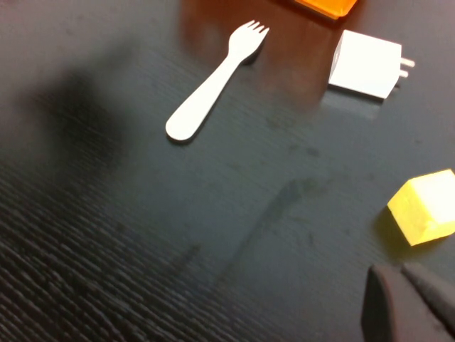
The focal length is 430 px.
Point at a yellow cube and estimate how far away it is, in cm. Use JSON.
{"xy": [426, 206], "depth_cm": 29.0}
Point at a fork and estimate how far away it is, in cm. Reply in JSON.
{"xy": [214, 85], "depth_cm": 36.8}
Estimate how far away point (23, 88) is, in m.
0.342
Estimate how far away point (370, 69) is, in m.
0.372
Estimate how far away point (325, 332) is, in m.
0.273
